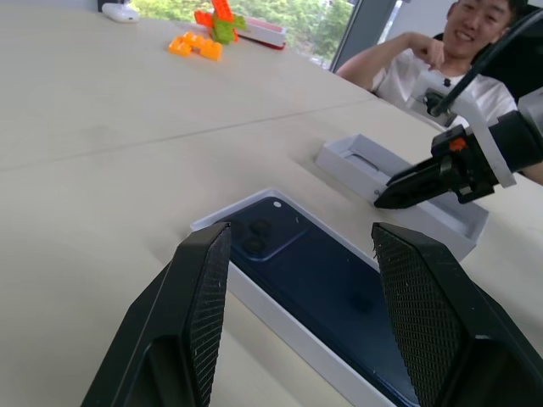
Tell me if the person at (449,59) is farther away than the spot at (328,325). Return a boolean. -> true
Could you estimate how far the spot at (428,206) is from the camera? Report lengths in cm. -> Approximately 36.6 centimetres.
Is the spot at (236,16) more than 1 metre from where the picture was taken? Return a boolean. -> false
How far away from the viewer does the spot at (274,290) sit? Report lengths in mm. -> Somewhere near 192 millimetres.
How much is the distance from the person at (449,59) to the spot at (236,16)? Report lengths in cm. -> It comes to 59.1 centimetres.
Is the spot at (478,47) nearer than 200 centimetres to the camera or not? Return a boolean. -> true
